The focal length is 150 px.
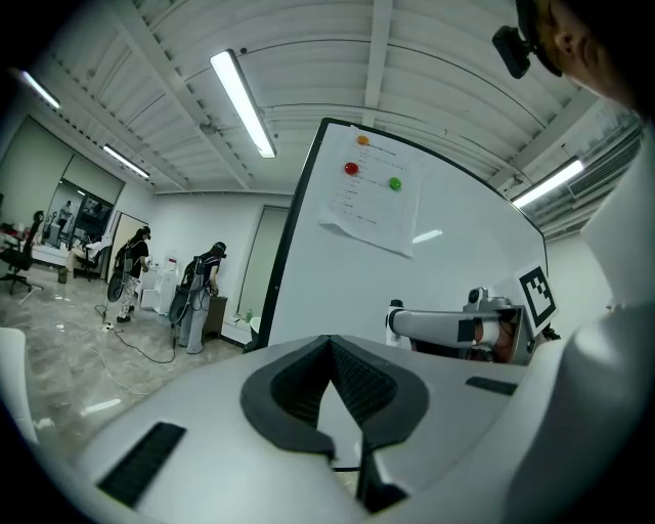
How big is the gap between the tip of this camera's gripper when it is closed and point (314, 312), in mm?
154

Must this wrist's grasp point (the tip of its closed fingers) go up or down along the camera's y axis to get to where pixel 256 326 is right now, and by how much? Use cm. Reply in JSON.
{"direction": "down", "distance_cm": 70.7}

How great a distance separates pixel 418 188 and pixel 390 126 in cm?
148.5

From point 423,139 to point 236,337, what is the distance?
11.790 ft

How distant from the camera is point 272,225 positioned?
2.560 m

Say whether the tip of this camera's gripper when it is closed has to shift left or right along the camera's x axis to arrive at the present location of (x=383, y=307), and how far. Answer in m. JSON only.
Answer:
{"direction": "right", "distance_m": 0.092}

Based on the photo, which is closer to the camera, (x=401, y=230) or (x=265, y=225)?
(x=401, y=230)

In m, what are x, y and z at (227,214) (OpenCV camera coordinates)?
(-1.901, -0.916, 2.569)

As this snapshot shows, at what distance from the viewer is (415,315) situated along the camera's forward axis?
130 millimetres

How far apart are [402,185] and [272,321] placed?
1.270 ft

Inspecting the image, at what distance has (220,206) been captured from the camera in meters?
2.599

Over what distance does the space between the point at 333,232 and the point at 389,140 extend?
31.1cm

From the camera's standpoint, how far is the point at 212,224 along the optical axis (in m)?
2.525

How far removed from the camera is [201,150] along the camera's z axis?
165.4 centimetres

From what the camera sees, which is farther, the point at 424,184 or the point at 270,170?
the point at 270,170

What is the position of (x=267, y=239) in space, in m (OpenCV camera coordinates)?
(-1.022, -0.383, 2.509)

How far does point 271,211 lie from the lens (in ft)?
8.588

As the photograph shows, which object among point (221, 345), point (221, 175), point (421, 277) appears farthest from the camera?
point (221, 175)

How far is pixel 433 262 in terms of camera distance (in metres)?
0.285

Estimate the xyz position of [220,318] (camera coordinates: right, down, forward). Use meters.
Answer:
(-1.769, 0.931, 2.169)

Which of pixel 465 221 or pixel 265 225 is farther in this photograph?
pixel 265 225

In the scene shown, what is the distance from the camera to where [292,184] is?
2.435 m

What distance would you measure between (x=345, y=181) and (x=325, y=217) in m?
0.094

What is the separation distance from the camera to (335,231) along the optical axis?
281mm

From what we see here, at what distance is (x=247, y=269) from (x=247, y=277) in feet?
0.452

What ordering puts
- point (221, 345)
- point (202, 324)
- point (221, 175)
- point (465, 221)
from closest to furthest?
point (465, 221)
point (202, 324)
point (221, 345)
point (221, 175)

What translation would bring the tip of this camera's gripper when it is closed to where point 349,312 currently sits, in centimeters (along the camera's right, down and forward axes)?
(3.0, 3.4, 15.1)
